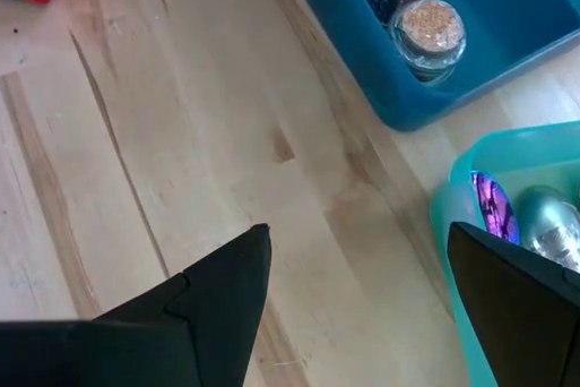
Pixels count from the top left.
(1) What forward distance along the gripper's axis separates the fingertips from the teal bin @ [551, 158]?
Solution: 4.4 inches
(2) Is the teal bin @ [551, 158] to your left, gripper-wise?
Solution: no
